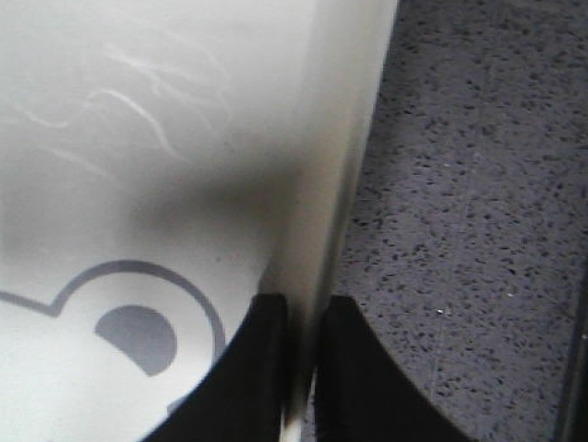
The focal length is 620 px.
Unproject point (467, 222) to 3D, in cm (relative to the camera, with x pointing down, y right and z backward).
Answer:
(0.0, 6.9, -25.0)

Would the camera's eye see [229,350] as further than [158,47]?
No

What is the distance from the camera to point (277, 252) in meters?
0.145

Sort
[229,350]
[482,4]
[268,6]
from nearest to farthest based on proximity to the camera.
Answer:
[229,350]
[268,6]
[482,4]

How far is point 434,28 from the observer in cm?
24.2

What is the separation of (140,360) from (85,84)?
0.216ft

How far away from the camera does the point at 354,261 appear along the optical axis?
0.826 ft

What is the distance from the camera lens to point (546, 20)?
241 mm

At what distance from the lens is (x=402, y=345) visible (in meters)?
0.255

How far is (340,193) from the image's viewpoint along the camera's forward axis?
0.143 meters

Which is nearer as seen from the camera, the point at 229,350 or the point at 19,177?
the point at 229,350

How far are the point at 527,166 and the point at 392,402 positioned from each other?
0.621ft

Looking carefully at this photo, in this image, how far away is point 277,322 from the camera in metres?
0.104

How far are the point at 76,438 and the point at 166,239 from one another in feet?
0.177

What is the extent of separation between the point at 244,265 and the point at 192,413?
71 mm

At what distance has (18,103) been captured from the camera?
0.135m

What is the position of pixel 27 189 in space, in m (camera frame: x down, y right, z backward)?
(-0.007, -0.059, -0.140)

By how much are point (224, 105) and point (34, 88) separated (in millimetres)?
40

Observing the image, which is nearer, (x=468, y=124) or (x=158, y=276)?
(x=158, y=276)

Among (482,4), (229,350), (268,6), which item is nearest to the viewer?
(229,350)

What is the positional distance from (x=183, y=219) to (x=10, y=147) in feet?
0.132

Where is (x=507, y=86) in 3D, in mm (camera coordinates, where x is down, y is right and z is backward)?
(-53, 84, -243)

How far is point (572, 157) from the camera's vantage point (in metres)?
0.246
